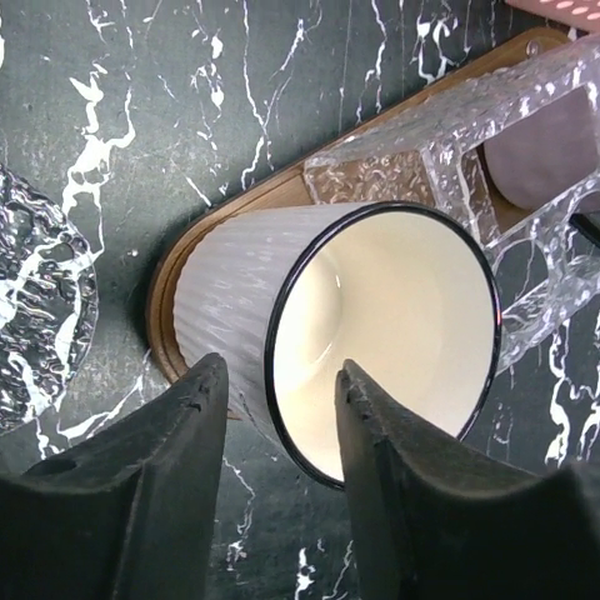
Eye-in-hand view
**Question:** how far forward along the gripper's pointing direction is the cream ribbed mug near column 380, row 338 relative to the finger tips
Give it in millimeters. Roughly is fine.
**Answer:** It's 41 mm.

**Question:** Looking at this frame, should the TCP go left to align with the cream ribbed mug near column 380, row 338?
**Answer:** Nope

